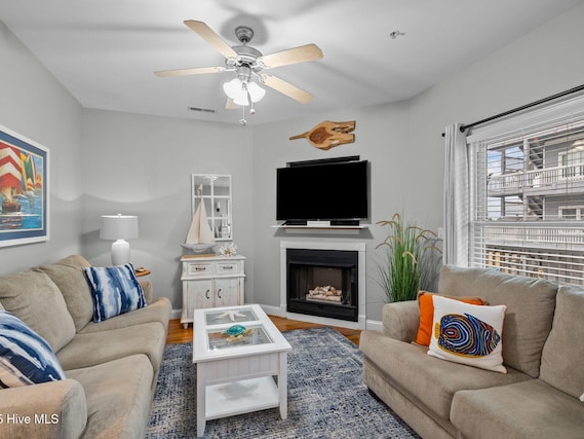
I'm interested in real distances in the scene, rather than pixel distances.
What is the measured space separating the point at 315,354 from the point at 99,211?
3015 mm

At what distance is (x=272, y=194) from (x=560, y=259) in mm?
3098

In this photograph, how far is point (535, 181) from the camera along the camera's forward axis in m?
2.35

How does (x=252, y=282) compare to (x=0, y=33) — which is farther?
(x=252, y=282)

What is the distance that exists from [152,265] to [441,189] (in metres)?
3.48

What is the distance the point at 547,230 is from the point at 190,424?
270cm

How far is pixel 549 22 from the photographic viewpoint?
2.17 m

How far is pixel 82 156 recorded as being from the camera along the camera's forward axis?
12.6 ft

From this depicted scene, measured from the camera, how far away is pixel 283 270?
4.31 meters

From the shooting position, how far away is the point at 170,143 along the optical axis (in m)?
4.21

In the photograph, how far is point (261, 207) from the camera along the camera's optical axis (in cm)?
448

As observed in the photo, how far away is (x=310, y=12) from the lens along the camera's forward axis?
2.09 m

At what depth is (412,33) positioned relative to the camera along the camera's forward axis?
91.7 inches

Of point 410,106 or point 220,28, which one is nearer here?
point 220,28

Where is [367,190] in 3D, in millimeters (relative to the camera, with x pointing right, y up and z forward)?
(898, 340, 3841)

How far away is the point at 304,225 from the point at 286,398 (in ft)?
7.63

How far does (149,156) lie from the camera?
4126 millimetres

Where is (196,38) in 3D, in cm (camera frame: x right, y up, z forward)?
(-70, 133, 239)

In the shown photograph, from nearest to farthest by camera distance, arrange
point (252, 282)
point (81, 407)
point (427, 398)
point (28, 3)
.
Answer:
point (81, 407), point (427, 398), point (28, 3), point (252, 282)

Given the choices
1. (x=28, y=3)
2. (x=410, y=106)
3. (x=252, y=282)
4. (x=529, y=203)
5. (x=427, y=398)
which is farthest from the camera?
(x=252, y=282)

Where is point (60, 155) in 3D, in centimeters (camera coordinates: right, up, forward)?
(-228, 62, 320)

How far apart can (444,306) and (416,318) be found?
30 centimetres

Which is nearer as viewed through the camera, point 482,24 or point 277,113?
point 482,24
